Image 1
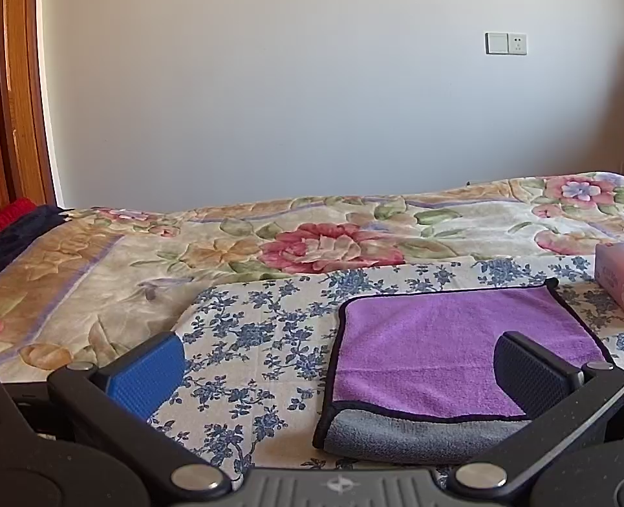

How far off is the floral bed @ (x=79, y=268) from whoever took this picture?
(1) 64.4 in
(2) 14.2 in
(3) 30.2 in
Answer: 3
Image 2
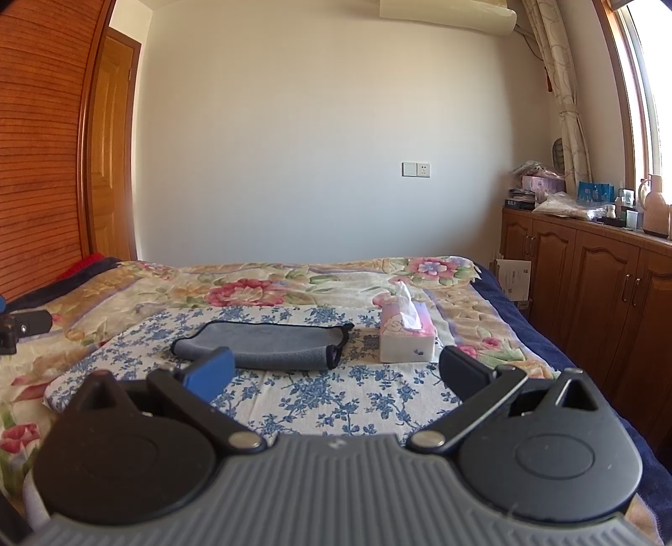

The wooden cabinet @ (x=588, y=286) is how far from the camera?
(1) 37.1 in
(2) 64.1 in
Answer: 1
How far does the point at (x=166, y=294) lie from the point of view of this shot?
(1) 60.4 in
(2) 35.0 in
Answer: 2
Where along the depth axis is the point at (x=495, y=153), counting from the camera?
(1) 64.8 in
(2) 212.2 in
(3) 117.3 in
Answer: 1
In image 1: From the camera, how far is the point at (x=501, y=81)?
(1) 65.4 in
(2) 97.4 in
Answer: 1
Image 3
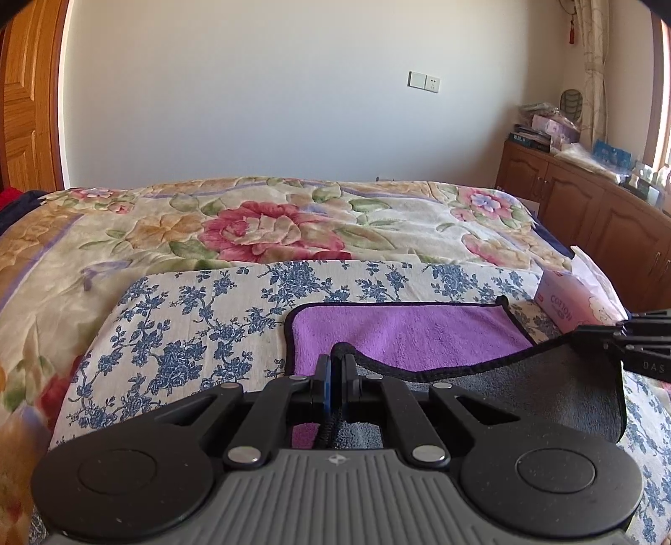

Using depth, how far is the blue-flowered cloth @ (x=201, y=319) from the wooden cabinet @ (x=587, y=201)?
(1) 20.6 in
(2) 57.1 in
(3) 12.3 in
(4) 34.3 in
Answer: 2
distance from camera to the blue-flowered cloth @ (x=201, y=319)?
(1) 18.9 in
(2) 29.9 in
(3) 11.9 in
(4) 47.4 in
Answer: 3
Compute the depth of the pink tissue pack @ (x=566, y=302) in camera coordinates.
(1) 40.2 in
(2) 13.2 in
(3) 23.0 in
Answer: 2
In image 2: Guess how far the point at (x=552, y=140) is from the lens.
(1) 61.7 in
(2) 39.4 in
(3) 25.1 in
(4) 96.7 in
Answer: 1
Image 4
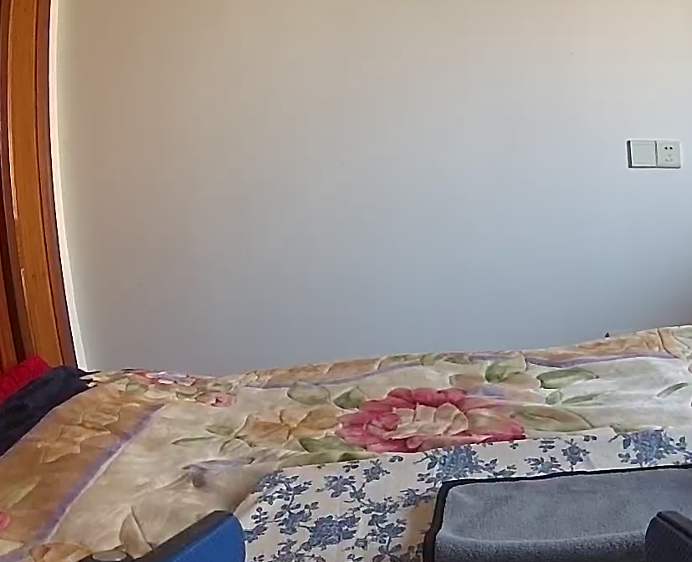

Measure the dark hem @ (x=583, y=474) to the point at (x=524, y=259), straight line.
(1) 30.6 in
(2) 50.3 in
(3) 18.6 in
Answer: 2
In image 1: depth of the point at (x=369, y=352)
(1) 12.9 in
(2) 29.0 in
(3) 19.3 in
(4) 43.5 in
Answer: 3
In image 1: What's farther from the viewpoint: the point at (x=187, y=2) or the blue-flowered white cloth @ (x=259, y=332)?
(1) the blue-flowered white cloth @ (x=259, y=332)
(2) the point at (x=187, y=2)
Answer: 2
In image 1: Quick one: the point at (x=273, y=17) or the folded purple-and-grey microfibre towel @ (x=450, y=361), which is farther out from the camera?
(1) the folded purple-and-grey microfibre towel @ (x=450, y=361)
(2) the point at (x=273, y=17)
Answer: 2
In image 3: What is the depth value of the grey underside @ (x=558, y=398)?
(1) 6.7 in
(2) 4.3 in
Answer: 1
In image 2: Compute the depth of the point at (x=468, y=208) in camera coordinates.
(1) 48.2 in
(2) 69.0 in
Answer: 2
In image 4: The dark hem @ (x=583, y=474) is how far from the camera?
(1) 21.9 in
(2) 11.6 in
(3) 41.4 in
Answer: 1
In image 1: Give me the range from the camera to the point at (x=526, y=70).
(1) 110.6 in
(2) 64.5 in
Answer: 2
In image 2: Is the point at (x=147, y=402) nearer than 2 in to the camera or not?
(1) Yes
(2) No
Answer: 2
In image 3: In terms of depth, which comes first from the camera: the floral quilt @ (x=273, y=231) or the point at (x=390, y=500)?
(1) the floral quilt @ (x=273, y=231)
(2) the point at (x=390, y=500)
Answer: 2
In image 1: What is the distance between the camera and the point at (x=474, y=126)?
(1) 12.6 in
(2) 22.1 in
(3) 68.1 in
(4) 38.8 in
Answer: 3
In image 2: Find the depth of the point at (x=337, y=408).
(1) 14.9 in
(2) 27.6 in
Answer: 1
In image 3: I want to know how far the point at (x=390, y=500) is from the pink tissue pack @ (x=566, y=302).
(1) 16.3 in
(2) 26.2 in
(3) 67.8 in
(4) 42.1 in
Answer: 1
